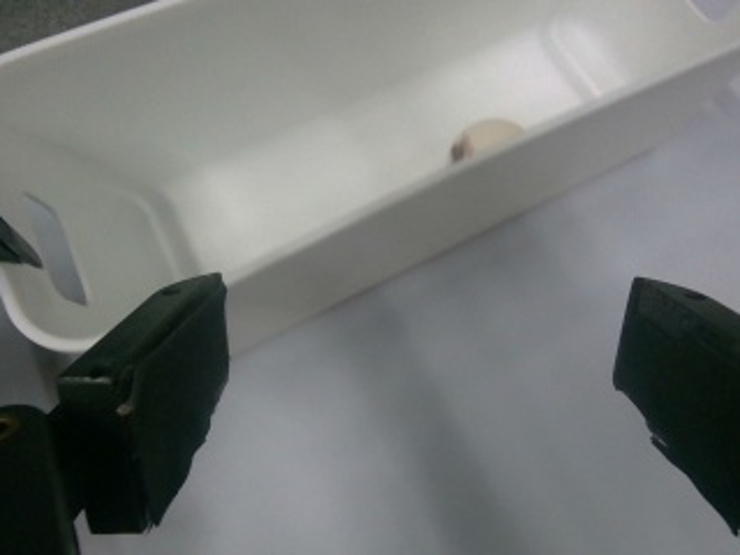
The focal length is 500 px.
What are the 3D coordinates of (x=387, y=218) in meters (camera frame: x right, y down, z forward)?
(0.005, -0.017, 0.146)

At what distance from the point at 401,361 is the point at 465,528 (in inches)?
2.81

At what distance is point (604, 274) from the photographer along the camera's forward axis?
9.24 inches

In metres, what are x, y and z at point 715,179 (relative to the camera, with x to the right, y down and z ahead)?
(0.174, -0.050, 0.251)

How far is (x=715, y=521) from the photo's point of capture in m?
0.204

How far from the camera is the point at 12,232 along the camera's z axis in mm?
127

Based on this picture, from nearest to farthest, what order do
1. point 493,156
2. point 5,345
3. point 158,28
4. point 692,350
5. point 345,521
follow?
1. point 692,350
2. point 493,156
3. point 158,28
4. point 345,521
5. point 5,345

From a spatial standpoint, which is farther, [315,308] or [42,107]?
[315,308]

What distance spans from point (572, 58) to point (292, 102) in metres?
0.151

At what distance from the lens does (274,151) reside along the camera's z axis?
248mm

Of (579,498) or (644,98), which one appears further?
(579,498)

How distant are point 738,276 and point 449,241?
142 millimetres

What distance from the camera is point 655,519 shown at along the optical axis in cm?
20.4

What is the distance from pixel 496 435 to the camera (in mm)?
213

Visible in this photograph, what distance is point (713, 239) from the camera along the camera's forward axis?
241 millimetres

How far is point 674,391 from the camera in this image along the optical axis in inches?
3.08

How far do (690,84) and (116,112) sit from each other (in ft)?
0.672

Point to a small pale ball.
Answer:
(484, 139)
